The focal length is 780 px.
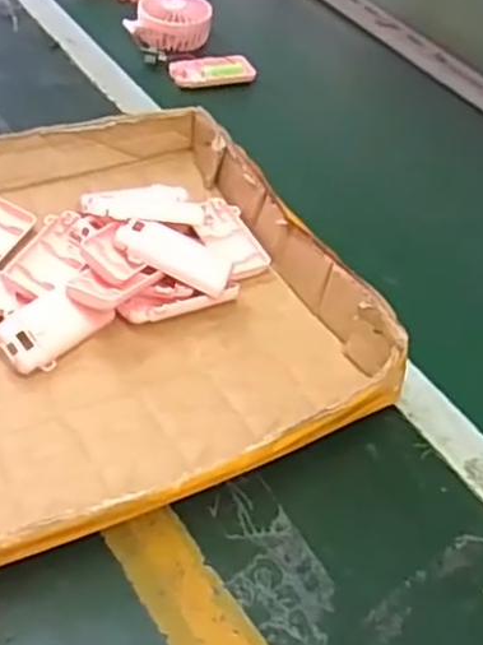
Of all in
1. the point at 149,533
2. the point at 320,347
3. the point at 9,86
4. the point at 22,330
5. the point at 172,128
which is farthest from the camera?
the point at 9,86

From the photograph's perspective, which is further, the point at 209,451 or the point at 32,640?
the point at 209,451

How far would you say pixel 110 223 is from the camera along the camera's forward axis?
59.9cm

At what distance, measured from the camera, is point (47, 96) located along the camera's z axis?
0.802m

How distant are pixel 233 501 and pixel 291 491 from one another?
0.041m

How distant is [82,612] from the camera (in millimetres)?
446

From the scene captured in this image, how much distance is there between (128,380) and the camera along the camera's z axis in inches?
22.10

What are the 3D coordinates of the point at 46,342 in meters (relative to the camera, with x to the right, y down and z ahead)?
(-0.140, 0.014, 0.547)

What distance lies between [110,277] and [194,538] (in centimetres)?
20.2

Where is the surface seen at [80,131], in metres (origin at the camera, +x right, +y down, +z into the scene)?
(-0.144, -0.170, 0.691)

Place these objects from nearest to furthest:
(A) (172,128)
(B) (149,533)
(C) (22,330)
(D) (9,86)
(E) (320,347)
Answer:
(B) (149,533) → (C) (22,330) → (E) (320,347) → (A) (172,128) → (D) (9,86)

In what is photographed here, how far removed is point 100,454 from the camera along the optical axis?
50.9 centimetres

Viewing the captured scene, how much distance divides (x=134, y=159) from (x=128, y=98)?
15.0 centimetres

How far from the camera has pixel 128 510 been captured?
0.441m

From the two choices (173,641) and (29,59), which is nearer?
(173,641)

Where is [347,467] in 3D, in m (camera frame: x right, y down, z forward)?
(0.073, 0.101, 0.546)

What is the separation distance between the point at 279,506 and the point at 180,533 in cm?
7.0

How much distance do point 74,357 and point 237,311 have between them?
139mm

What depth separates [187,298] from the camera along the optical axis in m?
0.595

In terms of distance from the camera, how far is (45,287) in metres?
0.576

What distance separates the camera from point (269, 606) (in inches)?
18.39

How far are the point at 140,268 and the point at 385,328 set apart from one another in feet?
0.607

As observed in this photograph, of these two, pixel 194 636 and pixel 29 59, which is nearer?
pixel 194 636
